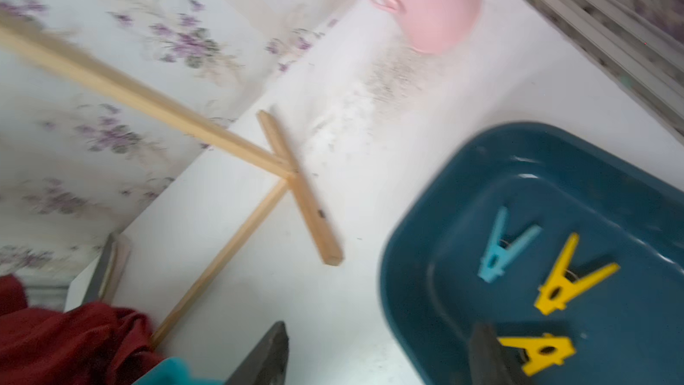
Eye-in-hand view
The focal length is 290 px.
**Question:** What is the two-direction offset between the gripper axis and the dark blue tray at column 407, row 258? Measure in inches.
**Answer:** Right: 0.9 inches / down: 2.8 inches.

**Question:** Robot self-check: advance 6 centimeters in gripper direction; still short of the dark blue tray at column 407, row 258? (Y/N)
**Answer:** Y.

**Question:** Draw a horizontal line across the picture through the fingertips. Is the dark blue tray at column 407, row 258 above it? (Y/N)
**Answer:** Y.

